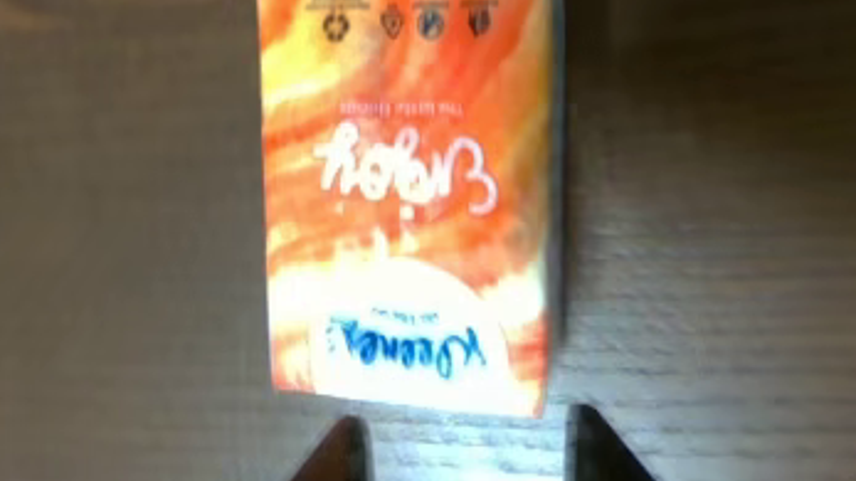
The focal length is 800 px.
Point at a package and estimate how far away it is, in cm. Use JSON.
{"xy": [413, 57], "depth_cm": 13.0}
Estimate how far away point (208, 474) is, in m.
0.182
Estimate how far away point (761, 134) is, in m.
0.144
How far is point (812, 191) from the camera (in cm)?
14.3
